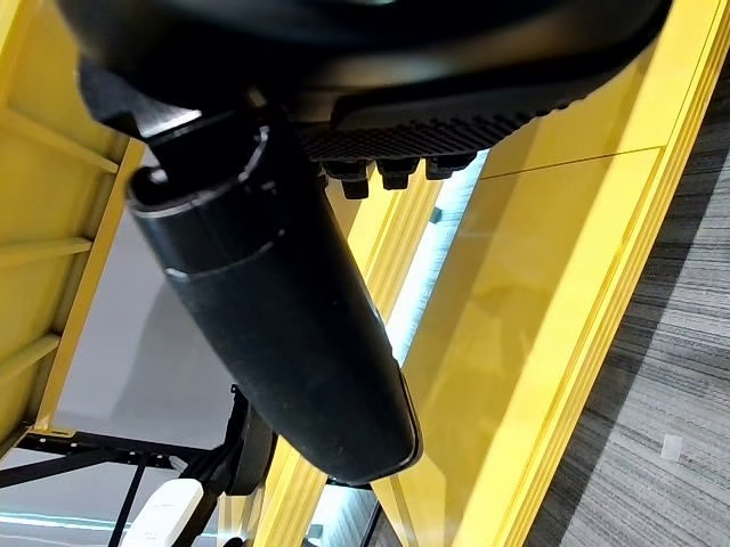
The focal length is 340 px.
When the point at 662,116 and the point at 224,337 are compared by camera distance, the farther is the point at 662,116.
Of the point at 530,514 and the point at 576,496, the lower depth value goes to the point at 530,514.
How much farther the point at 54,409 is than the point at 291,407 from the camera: 64 cm.
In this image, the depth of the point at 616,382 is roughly 64 cm.
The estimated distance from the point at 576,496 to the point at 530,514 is 26 cm.
